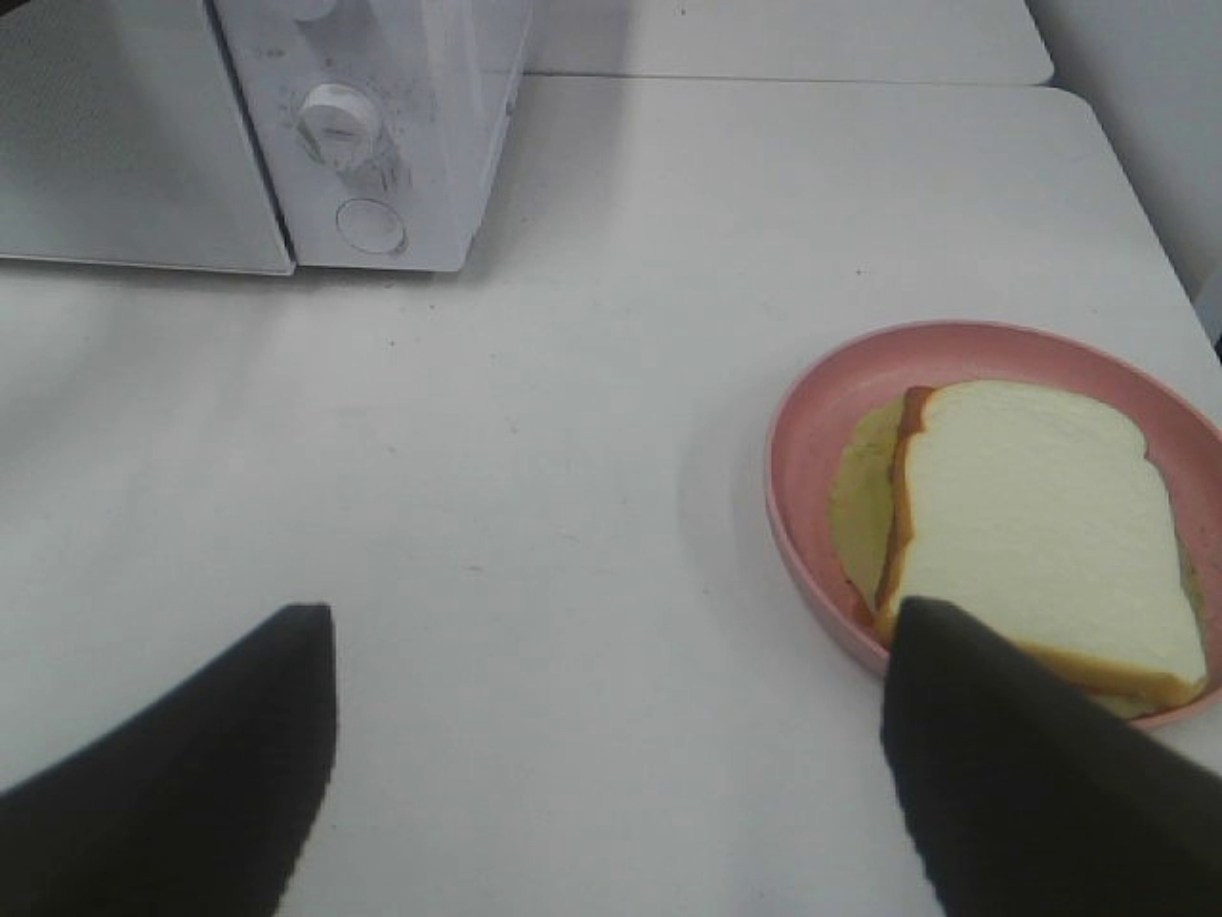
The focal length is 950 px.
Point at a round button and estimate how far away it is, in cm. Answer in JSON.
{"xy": [371, 228], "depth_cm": 50.6}
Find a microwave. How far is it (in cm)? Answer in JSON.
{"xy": [201, 134], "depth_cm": 47.1}
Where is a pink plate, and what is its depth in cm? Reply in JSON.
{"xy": [863, 373], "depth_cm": 46.9}
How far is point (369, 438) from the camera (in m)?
0.468
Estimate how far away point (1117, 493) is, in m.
0.379
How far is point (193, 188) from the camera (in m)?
0.497
